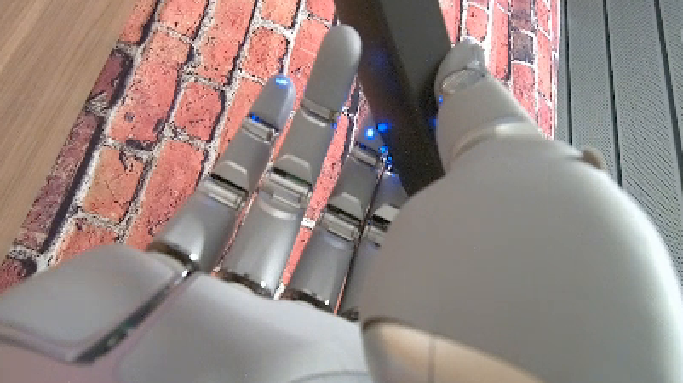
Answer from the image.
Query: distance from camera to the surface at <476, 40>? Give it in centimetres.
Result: 82.3 cm
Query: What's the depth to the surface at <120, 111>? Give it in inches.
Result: 20.4 in
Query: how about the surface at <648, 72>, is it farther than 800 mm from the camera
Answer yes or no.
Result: yes
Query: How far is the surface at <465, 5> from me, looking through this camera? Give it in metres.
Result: 0.844 m
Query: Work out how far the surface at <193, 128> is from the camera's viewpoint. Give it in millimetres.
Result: 546 mm
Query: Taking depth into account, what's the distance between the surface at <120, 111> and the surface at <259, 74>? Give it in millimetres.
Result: 207 mm
